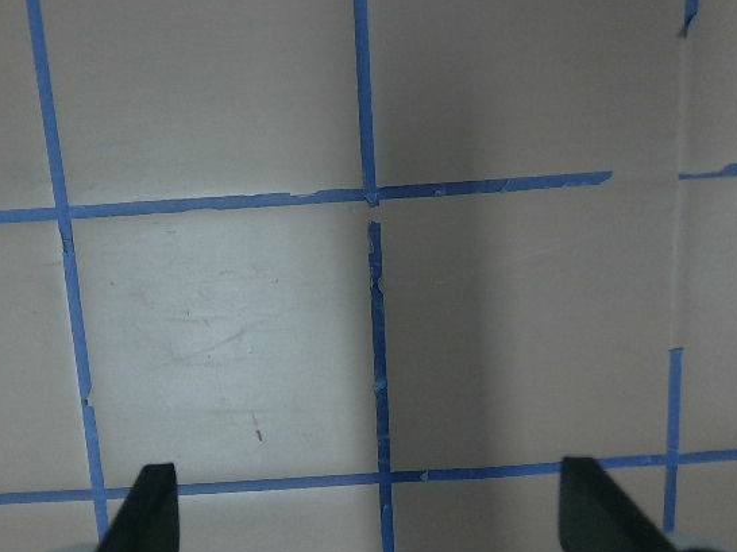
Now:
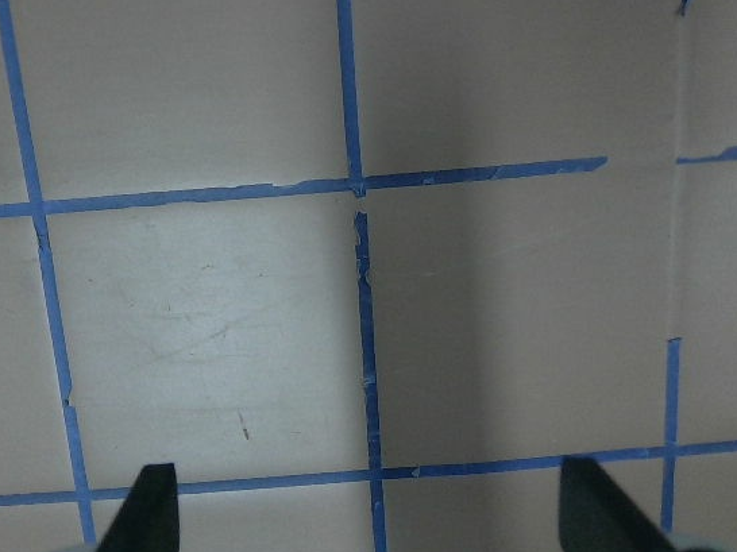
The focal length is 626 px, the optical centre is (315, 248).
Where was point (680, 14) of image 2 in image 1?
[683, 36]
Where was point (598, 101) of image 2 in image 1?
[604, 118]
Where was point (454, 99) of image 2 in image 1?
[465, 114]
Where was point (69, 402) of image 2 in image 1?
[88, 402]
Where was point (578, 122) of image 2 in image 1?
[584, 137]
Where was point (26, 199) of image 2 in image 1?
[52, 204]
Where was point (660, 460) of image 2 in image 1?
[663, 468]
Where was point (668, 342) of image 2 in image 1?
[671, 352]
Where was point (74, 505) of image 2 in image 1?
[90, 504]
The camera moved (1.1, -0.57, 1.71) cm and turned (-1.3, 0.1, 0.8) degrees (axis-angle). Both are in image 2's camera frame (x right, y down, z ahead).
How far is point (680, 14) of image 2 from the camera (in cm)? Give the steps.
Same point in image 1: (683, 36)
Lens distortion: small
With the camera's turn undone = (683, 36) rotated by (1.3, -0.1, -0.8) degrees = (681, 15)
Parallax in x = 681 - 680 = 1 px, too small to triangulate
Depth by eye ≈ 44.3 cm
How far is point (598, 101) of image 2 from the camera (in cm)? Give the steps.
Same point in image 1: (604, 118)
Lens distortion: small
With the camera's turn undone = (604, 118) rotated by (1.3, -0.1, -0.8) degrees = (602, 99)
Parallax in x = 602 - 598 = 4 px, too small to triangulate
Depth by eye ≈ 45.5 cm
